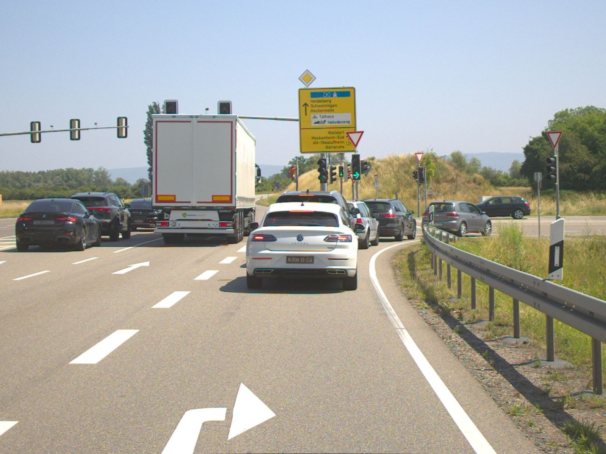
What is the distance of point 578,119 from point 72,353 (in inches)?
1750

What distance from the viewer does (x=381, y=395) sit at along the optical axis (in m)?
10.0

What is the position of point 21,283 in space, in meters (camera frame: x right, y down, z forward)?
(-4.91, 0.98, 22.66)

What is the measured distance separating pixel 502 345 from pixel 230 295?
695 centimetres

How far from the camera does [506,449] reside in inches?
314

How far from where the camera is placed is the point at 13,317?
16.2 m

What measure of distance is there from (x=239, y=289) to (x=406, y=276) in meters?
4.96

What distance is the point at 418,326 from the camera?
1540 centimetres

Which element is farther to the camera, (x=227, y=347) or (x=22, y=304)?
(x=22, y=304)

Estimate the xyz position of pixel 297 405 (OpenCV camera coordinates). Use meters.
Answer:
(-0.04, 1.30, 9.46)

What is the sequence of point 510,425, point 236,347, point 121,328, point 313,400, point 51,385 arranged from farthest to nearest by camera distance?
point 121,328
point 236,347
point 51,385
point 313,400
point 510,425

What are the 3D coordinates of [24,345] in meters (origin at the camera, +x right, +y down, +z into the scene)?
(-2.82, 1.20, 13.17)

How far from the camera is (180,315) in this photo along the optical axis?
16.5m

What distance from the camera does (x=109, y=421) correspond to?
8.86 metres

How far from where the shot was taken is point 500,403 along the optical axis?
9.74m

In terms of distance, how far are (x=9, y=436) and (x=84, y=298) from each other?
10.8 m

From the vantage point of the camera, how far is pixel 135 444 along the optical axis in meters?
8.05

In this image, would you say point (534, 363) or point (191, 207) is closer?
point (534, 363)

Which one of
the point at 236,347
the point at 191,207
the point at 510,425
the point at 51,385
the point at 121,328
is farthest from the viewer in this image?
the point at 191,207

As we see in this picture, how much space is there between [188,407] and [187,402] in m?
0.07

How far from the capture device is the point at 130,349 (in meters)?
12.9

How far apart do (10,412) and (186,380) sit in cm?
193

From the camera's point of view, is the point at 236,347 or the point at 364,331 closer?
the point at 236,347
